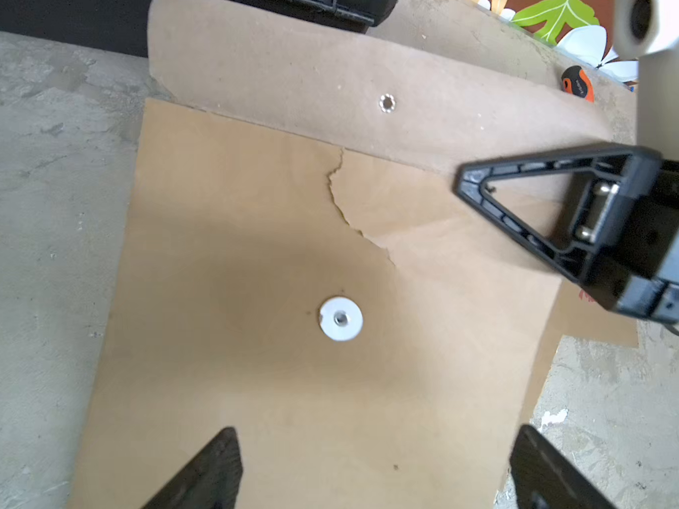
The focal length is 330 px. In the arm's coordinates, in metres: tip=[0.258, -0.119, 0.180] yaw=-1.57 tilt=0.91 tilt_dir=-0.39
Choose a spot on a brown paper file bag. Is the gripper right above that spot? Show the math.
Brown paper file bag: at (377, 422)
Going straight down, the gripper lands at: (302, 418)
Offset right in the image ≈ 0.039 m
Offset up in the image ≈ -0.003 m
Image right, in the arm's axes = (cos(yaw), sin(yaw)) = (cos(-1.57), sin(-1.57)) = (0.001, -1.000)
Image up, in the arm's axes = (-sin(yaw), cos(yaw)) = (1.000, 0.001)
Move = offset right × image right + offset up × image up = 0.039 × (0.001, -1.000) + (-0.003) × (1.000, 0.001) = (-0.003, -0.039) m
New position = tip + move = (0.258, -0.119) + (-0.003, -0.039) = (0.255, -0.158) m
Length of the move = √((-0.003)² + (-0.039)²) = 0.039 m
Lined up (within 0.02 m)? 0.039 ≥ 0.02, so no
